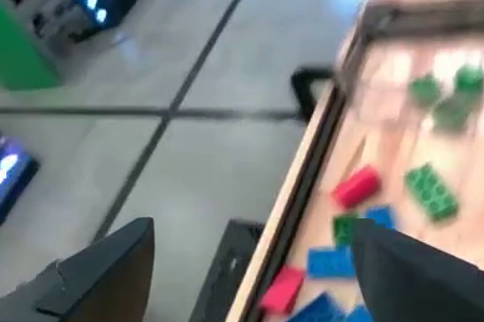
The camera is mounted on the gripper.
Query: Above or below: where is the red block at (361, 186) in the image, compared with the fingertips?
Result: above
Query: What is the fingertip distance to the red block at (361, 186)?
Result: 418 mm
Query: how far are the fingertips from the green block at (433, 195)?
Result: 415 mm
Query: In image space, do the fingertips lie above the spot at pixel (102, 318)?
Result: yes
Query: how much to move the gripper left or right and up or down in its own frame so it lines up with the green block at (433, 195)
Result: 230 mm to the right; 129 mm down
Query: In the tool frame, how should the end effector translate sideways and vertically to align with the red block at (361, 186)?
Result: 162 mm to the right; 136 mm down
